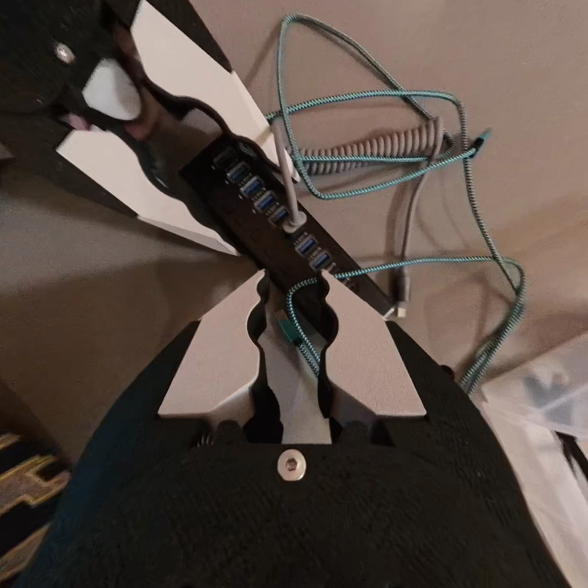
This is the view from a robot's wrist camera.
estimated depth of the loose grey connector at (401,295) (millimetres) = 180
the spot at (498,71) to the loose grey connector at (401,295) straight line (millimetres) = 197
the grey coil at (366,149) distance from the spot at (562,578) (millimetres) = 208
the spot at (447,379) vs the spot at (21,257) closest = spot at (447,379)
